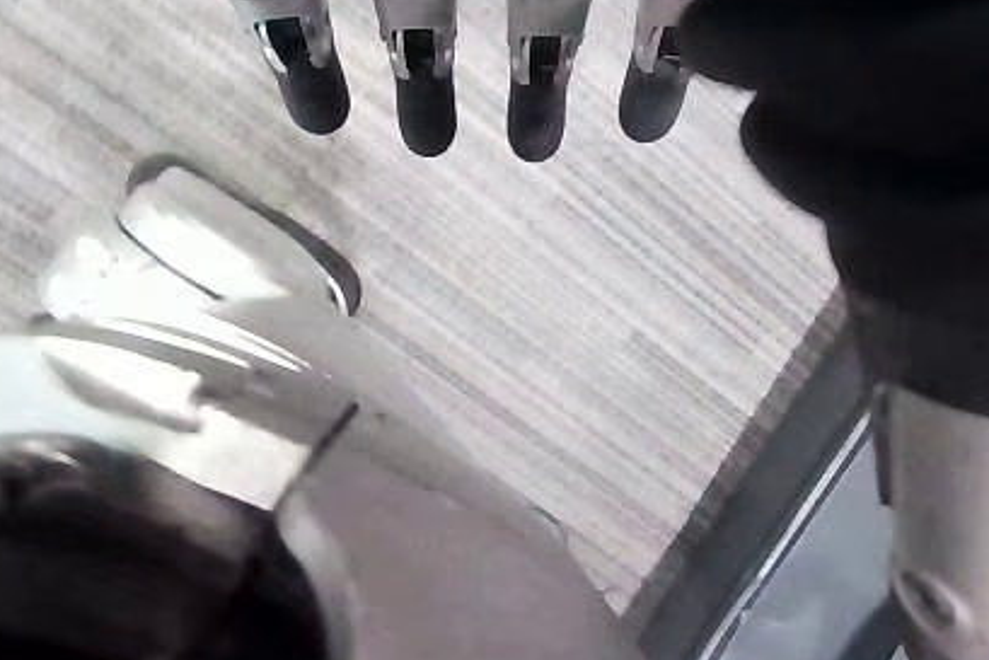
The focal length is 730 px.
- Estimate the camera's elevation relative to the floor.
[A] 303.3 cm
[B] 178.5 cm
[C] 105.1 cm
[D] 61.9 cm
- D
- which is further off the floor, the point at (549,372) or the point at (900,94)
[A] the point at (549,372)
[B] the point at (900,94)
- B
